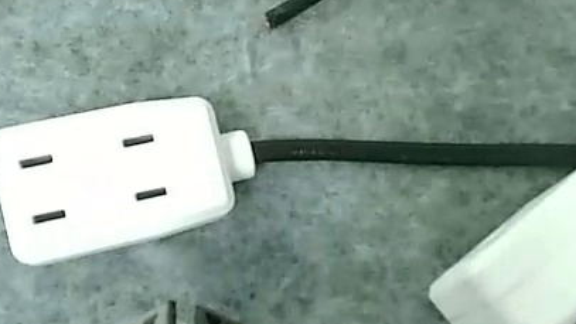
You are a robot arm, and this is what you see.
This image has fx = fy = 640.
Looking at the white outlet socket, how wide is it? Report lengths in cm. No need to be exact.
3
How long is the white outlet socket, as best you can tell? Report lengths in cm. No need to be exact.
6
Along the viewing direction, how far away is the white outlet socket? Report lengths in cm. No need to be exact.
14
